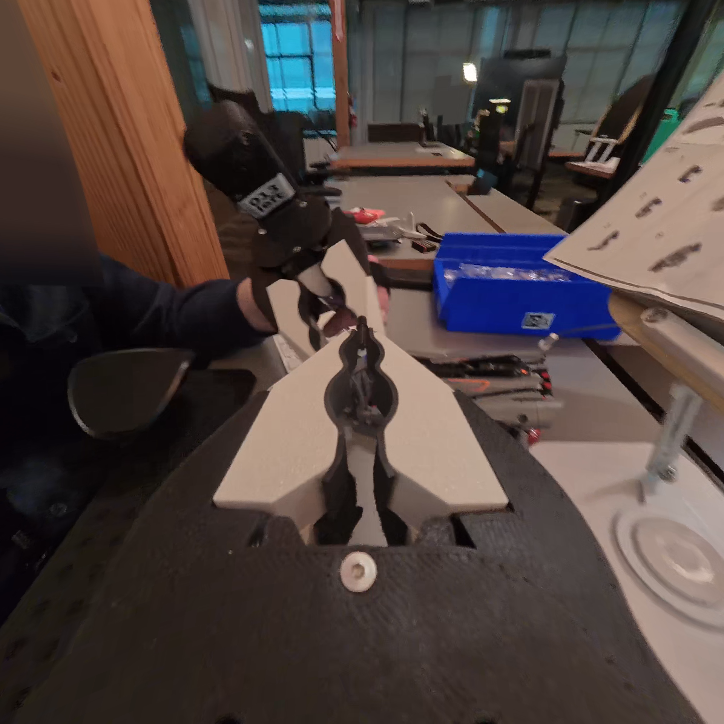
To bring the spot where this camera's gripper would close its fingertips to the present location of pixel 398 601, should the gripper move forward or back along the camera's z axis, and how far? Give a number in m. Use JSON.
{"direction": "back", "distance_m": 0.106}

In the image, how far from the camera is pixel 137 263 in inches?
23.28

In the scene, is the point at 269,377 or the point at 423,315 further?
the point at 423,315

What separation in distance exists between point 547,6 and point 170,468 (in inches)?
311.69

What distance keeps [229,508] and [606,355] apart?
1.856 ft

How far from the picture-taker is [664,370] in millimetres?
430

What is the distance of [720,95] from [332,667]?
1.528 ft

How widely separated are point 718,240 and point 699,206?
53 millimetres

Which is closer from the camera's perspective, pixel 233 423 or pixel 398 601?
pixel 398 601

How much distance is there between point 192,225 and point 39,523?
559 mm

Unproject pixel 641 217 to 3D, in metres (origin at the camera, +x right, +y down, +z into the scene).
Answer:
(0.252, -0.131, 0.275)

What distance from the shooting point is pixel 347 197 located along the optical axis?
1234mm

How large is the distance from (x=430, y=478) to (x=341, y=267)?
0.18 metres

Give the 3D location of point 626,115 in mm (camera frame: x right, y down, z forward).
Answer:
(1905, -1775, 2184)

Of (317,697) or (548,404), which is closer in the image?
(317,697)

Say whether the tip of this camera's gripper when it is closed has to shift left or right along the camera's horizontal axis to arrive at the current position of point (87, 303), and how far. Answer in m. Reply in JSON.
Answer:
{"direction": "left", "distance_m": 0.289}

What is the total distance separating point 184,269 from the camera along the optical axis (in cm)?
60.9

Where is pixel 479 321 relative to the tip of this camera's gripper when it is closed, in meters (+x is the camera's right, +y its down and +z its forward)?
(0.188, -0.051, 0.336)

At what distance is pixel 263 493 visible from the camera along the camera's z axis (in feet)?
0.21

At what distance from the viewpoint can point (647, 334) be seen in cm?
21.6

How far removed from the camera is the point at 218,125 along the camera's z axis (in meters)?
0.17

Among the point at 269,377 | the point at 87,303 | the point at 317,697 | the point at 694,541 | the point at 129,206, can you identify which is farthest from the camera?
the point at 129,206

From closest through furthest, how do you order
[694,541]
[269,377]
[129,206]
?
[694,541], [269,377], [129,206]

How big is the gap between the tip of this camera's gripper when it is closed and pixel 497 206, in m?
1.15

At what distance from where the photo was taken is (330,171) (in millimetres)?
1526

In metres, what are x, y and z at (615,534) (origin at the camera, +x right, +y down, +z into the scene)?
(0.219, 0.149, 0.263)

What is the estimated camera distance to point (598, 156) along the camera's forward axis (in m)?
2.46
